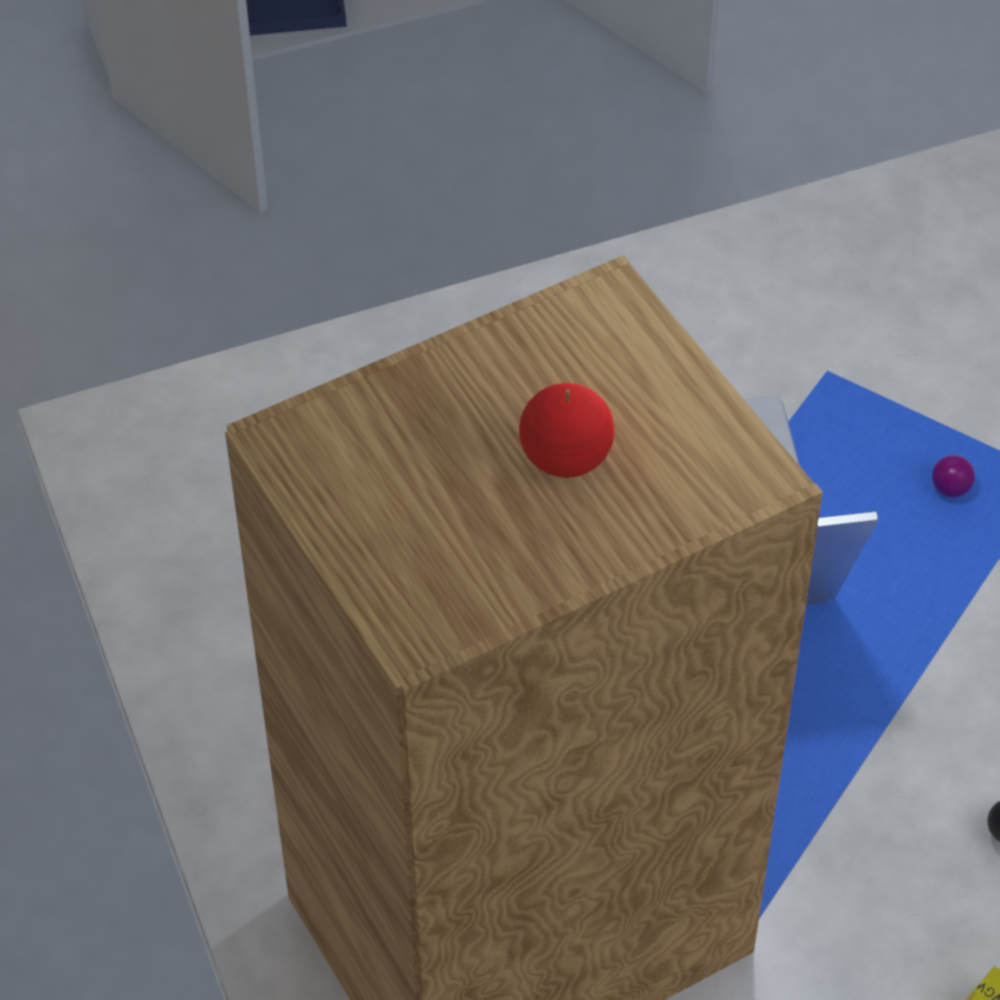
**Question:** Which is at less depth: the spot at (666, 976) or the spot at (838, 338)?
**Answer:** spot at (666, 976)

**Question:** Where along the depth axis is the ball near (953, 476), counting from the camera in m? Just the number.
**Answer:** 2.40

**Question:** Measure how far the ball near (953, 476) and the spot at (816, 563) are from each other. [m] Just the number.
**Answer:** 0.23

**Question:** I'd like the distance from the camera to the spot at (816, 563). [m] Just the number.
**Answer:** 2.24

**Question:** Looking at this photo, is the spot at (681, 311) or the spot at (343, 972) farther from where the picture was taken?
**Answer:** spot at (681, 311)

